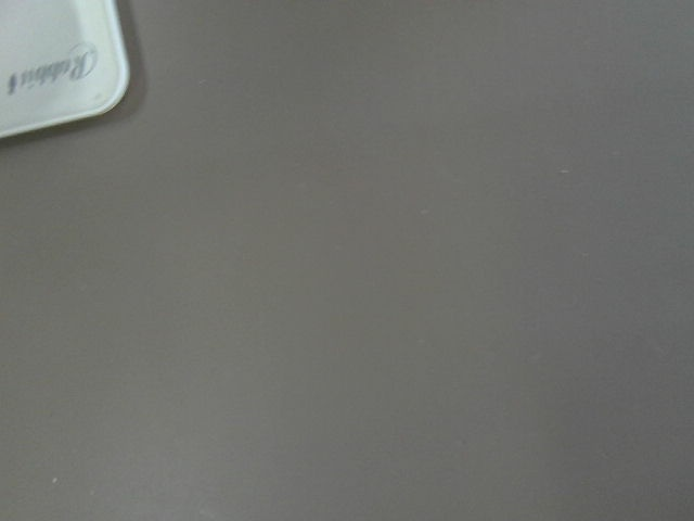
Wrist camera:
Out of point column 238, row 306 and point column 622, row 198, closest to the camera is point column 622, row 198.
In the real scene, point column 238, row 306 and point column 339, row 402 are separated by 0.11 m, point to point.
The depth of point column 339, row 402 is 0.39 m.
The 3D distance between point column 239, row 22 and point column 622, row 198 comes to 0.31 m.
